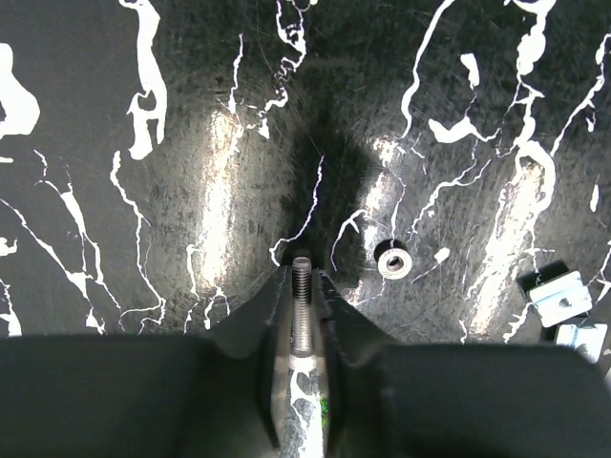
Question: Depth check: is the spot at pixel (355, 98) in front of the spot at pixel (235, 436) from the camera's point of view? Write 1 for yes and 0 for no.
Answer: 0

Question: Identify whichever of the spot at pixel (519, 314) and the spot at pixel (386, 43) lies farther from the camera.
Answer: spot at pixel (519, 314)

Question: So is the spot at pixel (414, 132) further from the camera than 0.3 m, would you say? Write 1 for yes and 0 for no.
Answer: 0

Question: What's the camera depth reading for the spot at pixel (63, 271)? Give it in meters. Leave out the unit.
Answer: 0.154

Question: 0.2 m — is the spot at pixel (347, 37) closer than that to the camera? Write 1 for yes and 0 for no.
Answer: 1

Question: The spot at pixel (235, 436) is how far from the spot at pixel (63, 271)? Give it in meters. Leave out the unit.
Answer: 0.131

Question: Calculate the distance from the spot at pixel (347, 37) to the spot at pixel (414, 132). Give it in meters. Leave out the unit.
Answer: 0.039

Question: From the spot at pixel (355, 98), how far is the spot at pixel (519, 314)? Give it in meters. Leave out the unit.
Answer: 0.113

